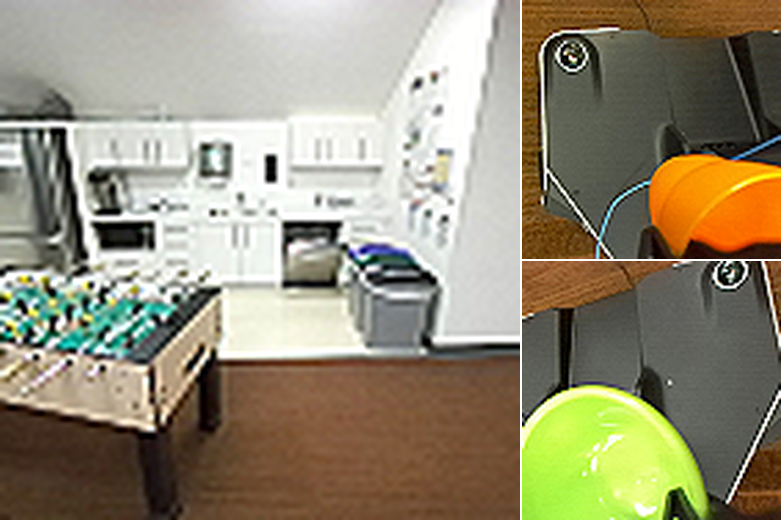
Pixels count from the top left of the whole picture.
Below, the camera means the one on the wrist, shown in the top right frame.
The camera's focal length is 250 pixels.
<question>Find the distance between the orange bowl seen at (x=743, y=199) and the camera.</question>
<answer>16.2 centimetres</answer>
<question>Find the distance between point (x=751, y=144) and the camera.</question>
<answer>50.3 centimetres</answer>
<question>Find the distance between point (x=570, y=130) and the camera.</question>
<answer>40.5 centimetres</answer>
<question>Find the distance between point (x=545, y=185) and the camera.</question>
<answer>37.8 centimetres</answer>
